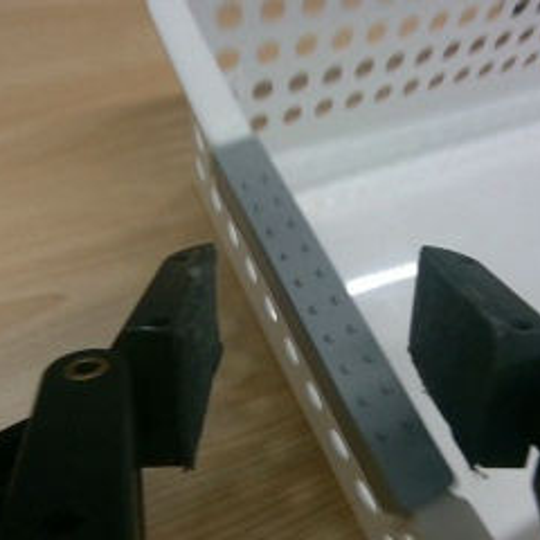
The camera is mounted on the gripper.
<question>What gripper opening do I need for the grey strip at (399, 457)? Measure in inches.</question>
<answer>About 0.5 in.</answer>
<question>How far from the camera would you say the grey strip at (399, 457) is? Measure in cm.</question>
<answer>About 7.3 cm.</answer>
